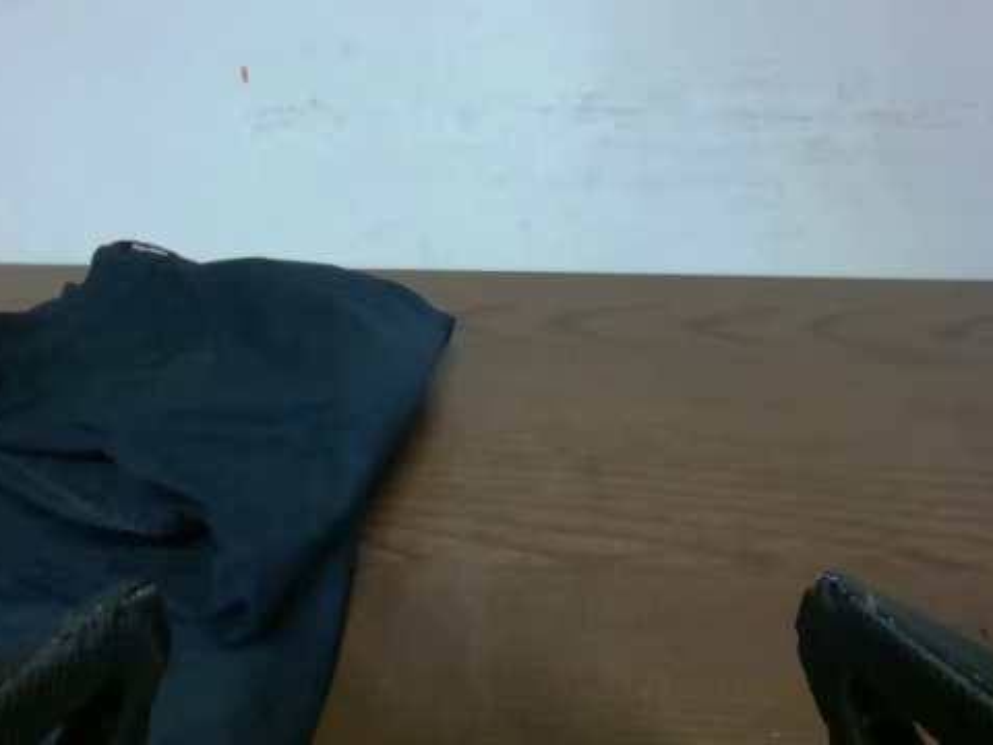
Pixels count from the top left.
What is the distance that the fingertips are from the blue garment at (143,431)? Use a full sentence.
Measured at the fingertips, my distance to the blue garment is 23.3 cm.
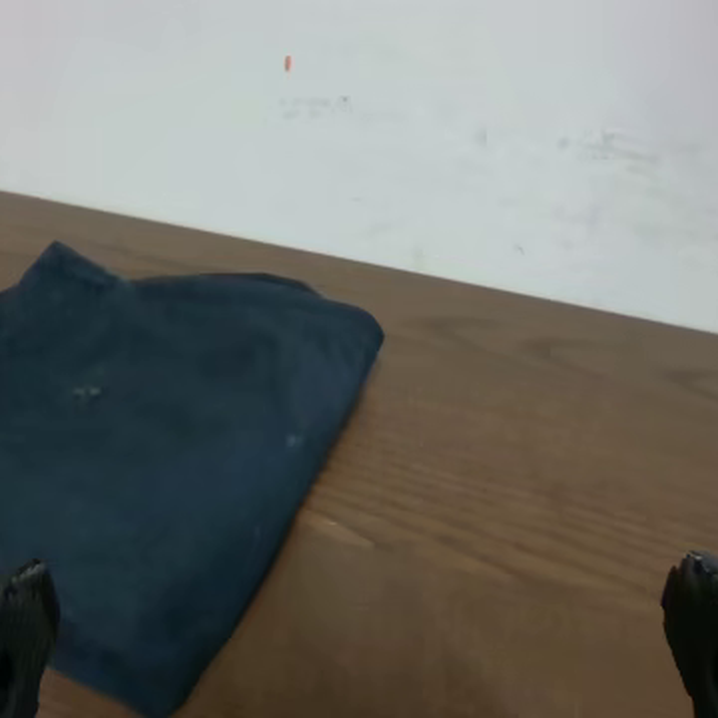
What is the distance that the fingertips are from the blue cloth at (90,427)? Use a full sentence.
Measured at the fingertips, my distance to the blue cloth is 24.3 cm.
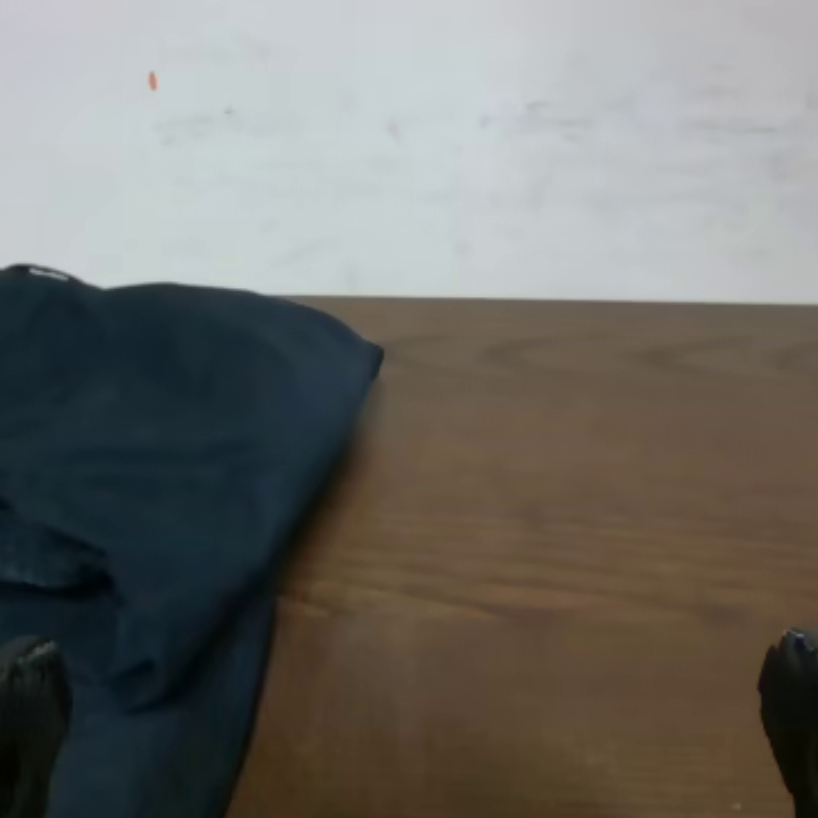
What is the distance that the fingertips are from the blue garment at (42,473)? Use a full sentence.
Measured at the fingertips, my distance to the blue garment is 23.4 cm.
